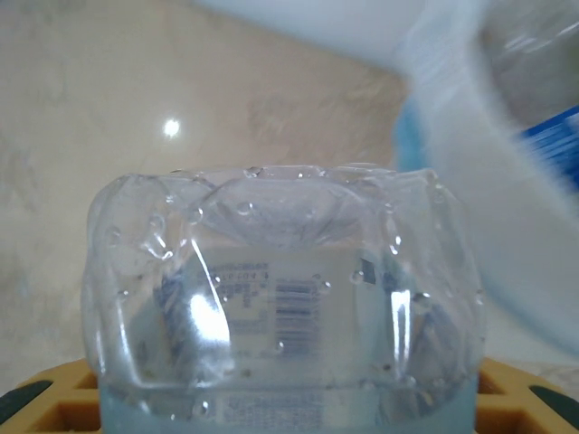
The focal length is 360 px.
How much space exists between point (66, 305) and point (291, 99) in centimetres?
38.8

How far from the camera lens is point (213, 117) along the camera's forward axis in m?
0.499

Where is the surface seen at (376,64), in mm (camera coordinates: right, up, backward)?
(139, 233, -549)

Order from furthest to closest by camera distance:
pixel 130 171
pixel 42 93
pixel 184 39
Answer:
pixel 184 39, pixel 42 93, pixel 130 171

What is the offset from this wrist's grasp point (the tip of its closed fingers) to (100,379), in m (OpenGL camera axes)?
(-0.035, 0.004, 0.029)

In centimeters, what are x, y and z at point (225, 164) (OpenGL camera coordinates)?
(-8.1, 6.7, -47.1)

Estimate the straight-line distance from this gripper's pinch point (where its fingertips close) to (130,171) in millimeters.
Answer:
430

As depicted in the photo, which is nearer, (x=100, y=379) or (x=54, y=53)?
(x=100, y=379)

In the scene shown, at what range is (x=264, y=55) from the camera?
0.547 meters

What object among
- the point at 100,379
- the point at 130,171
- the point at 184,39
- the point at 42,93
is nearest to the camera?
the point at 100,379

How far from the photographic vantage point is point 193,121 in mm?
495

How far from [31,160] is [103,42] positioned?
21.7 cm

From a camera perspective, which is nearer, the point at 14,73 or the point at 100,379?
the point at 100,379

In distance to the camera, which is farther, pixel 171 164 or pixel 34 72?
pixel 34 72

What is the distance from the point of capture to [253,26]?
0.571 m

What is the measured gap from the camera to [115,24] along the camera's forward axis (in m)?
0.560

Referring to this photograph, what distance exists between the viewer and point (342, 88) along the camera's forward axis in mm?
529

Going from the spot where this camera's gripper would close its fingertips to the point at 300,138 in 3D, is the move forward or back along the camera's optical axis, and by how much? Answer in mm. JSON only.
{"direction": "forward", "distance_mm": 397}

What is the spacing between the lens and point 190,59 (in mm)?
539

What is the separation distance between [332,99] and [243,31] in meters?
0.191

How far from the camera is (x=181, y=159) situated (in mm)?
471

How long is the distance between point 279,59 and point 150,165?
0.253m

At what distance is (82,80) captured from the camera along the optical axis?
1.688 ft

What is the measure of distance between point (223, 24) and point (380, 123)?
30.1 centimetres

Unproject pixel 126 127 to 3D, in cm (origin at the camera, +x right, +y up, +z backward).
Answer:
(-22.2, 12.1, -48.7)

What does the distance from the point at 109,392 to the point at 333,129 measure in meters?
0.473

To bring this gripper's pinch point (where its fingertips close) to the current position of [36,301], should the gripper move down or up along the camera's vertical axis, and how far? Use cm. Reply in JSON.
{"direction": "down", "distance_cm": 6.3}
